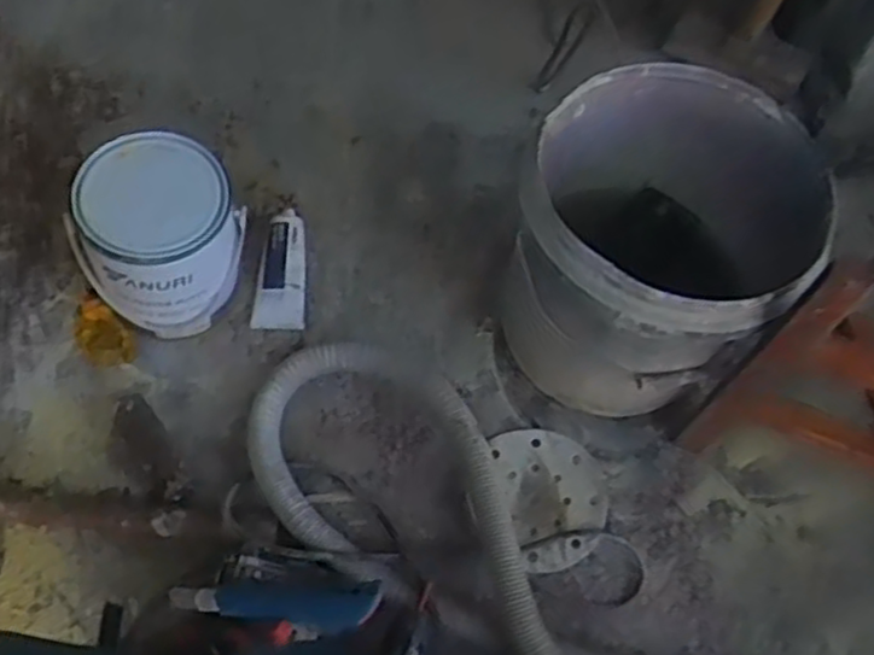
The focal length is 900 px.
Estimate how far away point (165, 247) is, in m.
0.845
